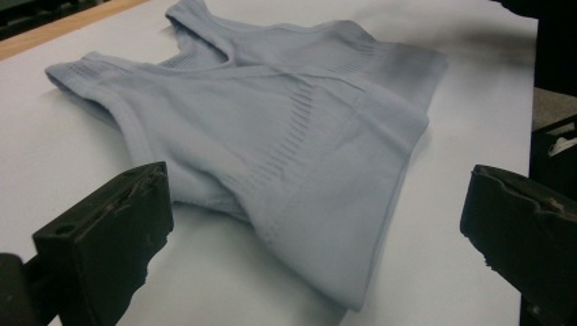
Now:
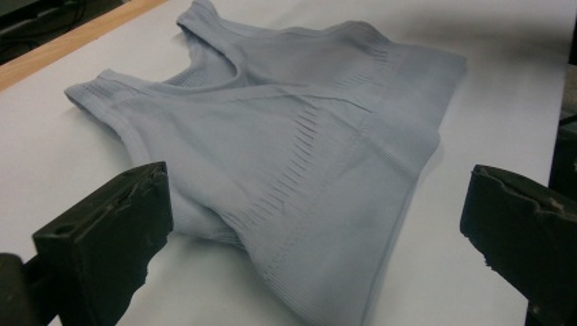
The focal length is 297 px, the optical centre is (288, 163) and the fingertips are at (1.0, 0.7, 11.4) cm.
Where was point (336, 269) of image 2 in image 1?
[338, 233]
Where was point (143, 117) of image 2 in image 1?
[133, 92]
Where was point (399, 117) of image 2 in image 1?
[390, 98]
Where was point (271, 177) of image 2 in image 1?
[269, 147]
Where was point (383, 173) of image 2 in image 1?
[377, 147]
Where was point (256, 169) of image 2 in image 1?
[253, 139]
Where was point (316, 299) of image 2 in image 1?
[320, 261]
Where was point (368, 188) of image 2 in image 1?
[364, 160]
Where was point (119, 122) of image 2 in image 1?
[107, 97]
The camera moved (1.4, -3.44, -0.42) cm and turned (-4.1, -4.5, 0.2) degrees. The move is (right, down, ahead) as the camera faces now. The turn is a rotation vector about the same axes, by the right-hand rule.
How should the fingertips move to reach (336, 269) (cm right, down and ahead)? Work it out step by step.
Same point in image 1: (338, 233)
Lens distortion: small
Without the rotation = (338, 233) rotated by (4.1, 4.5, -0.2) degrees = (362, 212)
Parallax in y = 212 - 269 = -57 px
Pixels from centre = 212 - 163 = 49 px
Depth = (focal length * move down - pixels from centre * move ahead) / parallax = (297 * (-3.44) - 49 * (-0.42)) / (-57) = (-1021.68 - (-20.58)) / (-57) = -1001.1 / (-57) = 17.6 cm
Right of the camera = (x - centre x) * depth / focal length = (336 - 288) * 17.6 / 297 = 2.8 cm
Down from the camera = (y - centre y) * depth / focal length = (269 - 163) * 17.6 / 297 = 6.3 cm
From the fingertips = (right, down, depth) - fingertips = (2.8, 6.3, 17.6) - (1.0, 0.7, 11.4) = (1.8, 5.6, 6.2) cm
Between the fingers? no
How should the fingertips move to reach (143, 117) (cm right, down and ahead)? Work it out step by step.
Same point in image 1: (133, 92)
Lens distortion: small
Without the rotation = (133, 92) rotated by (4.1, 4.5, -0.2) degrees = (159, 73)
Parallax in y = 73 - 117 = -44 px
Pixels from centre = 73 - 163 = -90 px
Depth = (focal length * move down - pixels from centre * move ahead) / parallax = (297 * (-3.44) - (-90) * (-0.42)) / (-44) = (-1021.68 - 37.8) / (-44) = -1059.48 / (-44) = 24.1 cm
Right of the camera = (x - centre x) * depth / focal length = (143 - 288) * 24.1 / 297 = -11.8 cm
Down from the camera = (y - centre y) * depth / focal length = (117 - 163) * 24.1 / 297 = -3.7 cm
From the fingertips = (right, down, depth) - fingertips = (-11.8, -3.7, 24.1) - (1.0, 0.7, 11.4) = (-12.8, -4.4, 12.7) cm
Between the fingers? no
